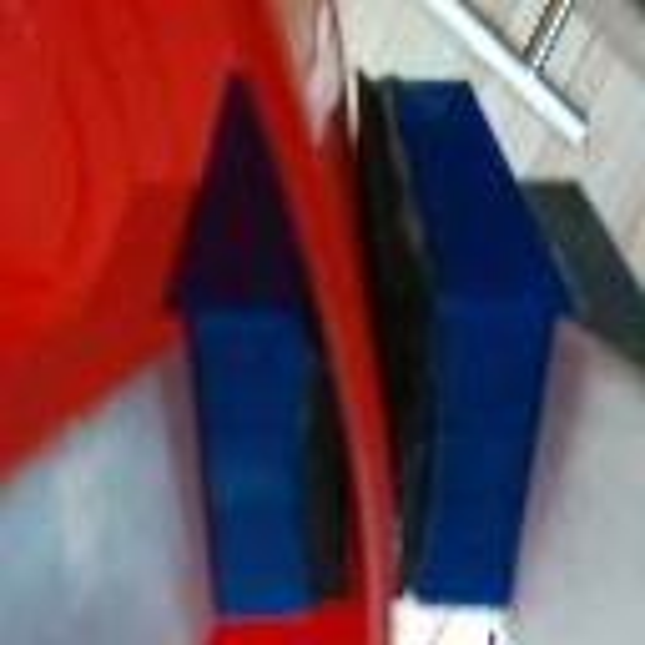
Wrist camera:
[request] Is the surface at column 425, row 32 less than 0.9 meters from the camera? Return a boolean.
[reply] true
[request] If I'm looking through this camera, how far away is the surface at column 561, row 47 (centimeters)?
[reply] 57.4 centimeters
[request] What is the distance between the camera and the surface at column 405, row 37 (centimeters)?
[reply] 56.4 centimeters
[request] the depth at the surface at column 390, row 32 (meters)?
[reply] 0.562 meters
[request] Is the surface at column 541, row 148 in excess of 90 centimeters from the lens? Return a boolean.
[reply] false
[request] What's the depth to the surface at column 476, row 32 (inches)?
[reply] 22.0 inches
